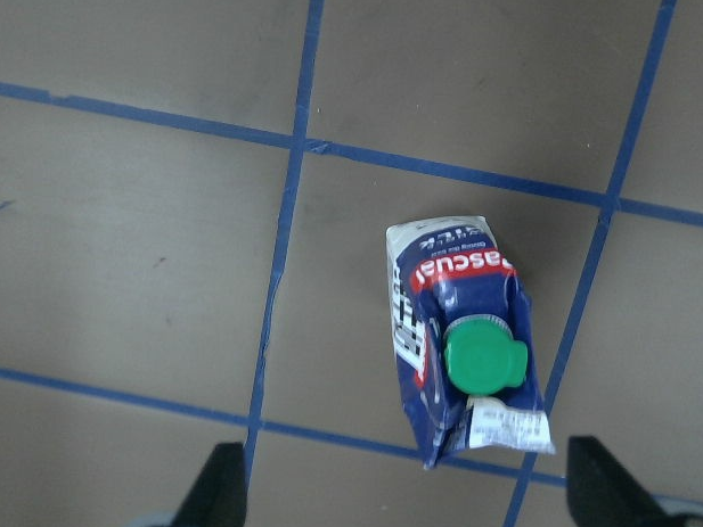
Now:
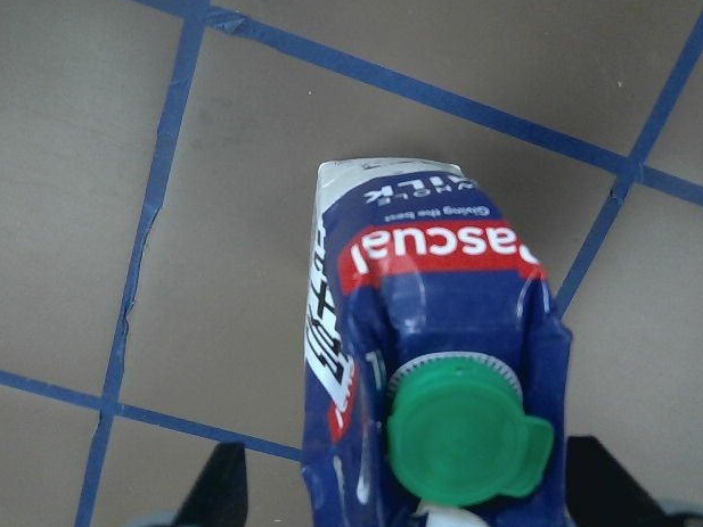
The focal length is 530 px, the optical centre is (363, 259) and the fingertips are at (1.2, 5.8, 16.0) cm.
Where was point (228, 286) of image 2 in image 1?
[332, 322]
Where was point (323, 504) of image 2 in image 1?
[417, 420]
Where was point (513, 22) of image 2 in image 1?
[505, 118]
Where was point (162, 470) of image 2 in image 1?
[295, 471]
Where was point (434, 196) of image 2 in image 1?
[456, 240]
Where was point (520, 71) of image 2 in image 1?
[515, 148]
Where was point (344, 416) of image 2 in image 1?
[423, 372]
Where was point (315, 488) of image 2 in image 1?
[411, 414]
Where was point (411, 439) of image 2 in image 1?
[457, 359]
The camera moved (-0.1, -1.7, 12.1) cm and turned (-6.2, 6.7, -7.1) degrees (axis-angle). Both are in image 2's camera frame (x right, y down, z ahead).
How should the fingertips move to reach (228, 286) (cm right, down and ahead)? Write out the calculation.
Match in image 1: (332, 322)
Lens distortion: small
Corrected for the turn = (332, 322) rotated by (6.2, -6.7, 7.1) degrees = (266, 257)
Parallax in x = 266 − 228 = 38 px
Pixels from centre = 266 − 363 = -97 px
Depth = (focal length × move right − pixels from centre × move ahead) / parallax = (530 × (-0.1) − (-97) × 12.1) / 38 = (-53 − (-1173.7)) / 38 = 1120.7 / 38 = 29.5 cm
Right of the camera = (x − centre x) × depth / focal length = (228 − 363) × 29.5 / 530 = -7.5 cm
Down from the camera = (y − centre y) × depth / focal length = (286 − 259) × 29.5 / 530 = 1.5 cm
Offset = (right, down, depth) − fingertips = (-7.5, 1.5, 29.5) − (1.2, 5.8, 16.0) = (-8.7, -4.3, 13.5) cm
Would closing now pinch that exact spot? no
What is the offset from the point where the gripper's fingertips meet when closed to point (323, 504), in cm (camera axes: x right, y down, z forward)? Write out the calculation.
Match in image 1: (417, 420)
Lens distortion: small
Corrected for the turn = (417, 420) rotated by (6.2, -6.7, 7.1) degrees = (338, 360)
Parallax in y = 360 − 504 = -144 px
Pixels from centre = 360 − 259 = 101 px
Depth = (focal length × move down − pixels from centre × move ahead) / parallax = (530 × (-1.7) − 101 × 12.1) / (-144) = (-901 − 1222.1) / (-144) = -2123.1 / (-144) = 14.7 cm
Right of the camera = (x − centre x) × depth / focal length = (323 − 363) × 14.7 / 530 = -1.1 cm
Down from the camera = (y − centre y) × depth / focal length = (504 − 259) × 14.7 / 530 = 6.8 cm
Offset = (right, down, depth) − fingertips = (-1.1, 6.8, 14.7) − (1.2, 5.8, 16.0) = (-2.3, 1.0, -1.3) cm
Would closing now pinch that exact spot? maybe
